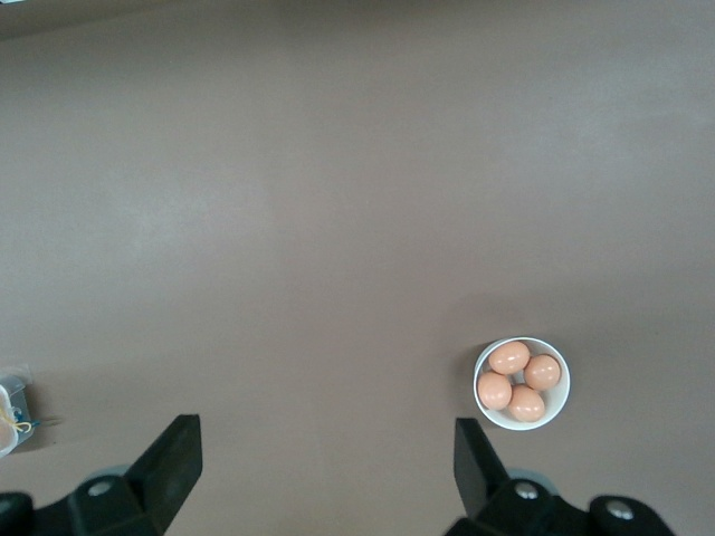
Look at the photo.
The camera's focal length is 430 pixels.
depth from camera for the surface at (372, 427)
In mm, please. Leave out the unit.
589
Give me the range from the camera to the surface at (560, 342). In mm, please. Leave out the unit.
571
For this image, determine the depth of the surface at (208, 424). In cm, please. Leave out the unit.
59.4
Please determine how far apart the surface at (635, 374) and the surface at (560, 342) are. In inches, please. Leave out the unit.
4.4
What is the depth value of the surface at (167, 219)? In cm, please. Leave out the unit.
57.0
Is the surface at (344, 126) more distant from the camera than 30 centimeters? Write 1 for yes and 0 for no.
1
